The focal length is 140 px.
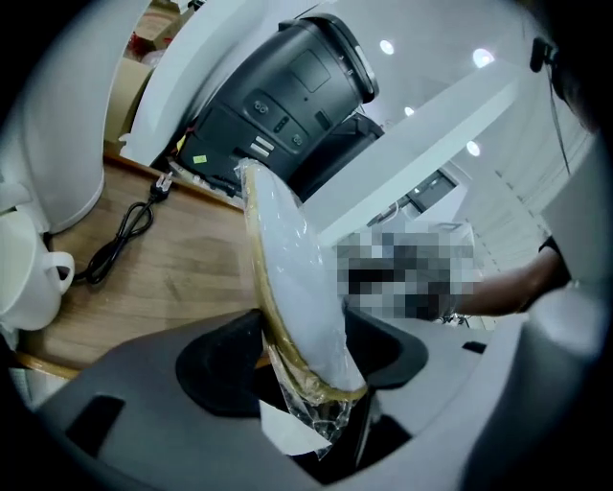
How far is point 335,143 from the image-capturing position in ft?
2.991

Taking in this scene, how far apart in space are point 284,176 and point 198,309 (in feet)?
2.600

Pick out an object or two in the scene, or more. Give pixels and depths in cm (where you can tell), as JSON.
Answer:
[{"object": "black cable", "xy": [121, 233]}, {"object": "slippers", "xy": [292, 289], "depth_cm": 9.5}, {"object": "black appliance", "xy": [288, 91]}]

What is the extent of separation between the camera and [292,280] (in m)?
0.097

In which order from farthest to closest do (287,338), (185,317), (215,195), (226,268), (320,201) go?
(320,201) → (215,195) → (226,268) → (185,317) → (287,338)

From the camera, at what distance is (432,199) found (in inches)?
176.40

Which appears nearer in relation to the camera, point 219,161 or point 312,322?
point 312,322

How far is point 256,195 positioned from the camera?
107mm

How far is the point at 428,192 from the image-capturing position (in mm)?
4634

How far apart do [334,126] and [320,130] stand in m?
0.092

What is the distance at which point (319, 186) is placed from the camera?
0.986 metres

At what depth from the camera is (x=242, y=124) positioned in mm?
473

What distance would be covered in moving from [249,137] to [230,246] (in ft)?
1.826

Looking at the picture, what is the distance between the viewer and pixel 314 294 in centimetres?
10.0

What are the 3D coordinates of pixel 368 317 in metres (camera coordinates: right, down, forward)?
(0.036, 0.043, 0.072)

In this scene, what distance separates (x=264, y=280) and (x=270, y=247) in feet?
0.074

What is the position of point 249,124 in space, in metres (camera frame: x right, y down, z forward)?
(-0.227, -0.489, 0.483)

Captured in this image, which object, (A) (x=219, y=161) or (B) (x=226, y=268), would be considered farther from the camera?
(A) (x=219, y=161)
